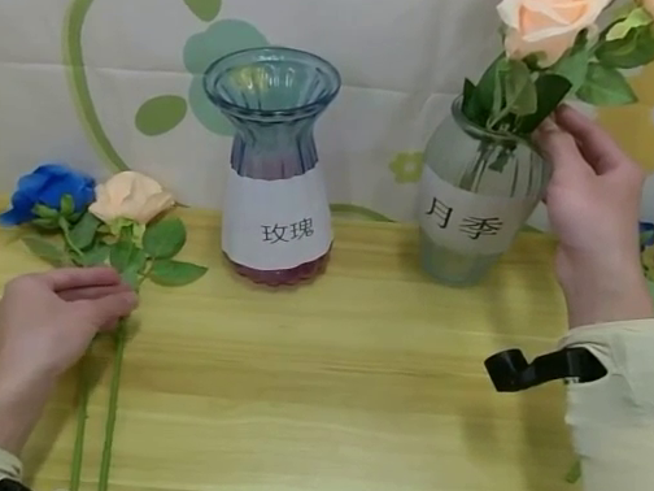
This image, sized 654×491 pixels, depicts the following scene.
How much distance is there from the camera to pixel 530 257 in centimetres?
61.3

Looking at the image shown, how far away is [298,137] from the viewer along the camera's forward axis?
1.509 feet

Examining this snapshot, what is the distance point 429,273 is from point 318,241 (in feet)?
0.37

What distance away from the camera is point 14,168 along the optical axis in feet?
2.06

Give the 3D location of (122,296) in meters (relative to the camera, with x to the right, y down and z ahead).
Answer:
(-0.166, 0.045, 0.486)

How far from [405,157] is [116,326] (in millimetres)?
318

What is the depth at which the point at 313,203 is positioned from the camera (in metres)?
0.51

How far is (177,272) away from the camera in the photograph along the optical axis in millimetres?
580

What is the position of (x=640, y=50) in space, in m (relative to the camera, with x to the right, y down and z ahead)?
(0.228, -0.158, 0.441)

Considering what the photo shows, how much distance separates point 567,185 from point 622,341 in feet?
0.38

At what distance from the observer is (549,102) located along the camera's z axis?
0.40 m

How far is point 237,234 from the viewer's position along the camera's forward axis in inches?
20.32

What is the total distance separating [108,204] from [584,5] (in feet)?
1.50

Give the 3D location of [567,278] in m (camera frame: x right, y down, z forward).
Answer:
(0.162, 0.025, 0.406)

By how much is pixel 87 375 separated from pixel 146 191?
0.697 feet

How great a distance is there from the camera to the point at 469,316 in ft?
1.84

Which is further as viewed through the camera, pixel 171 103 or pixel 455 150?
pixel 171 103

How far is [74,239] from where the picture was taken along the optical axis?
1.981ft

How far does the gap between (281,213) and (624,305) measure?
10.39 inches
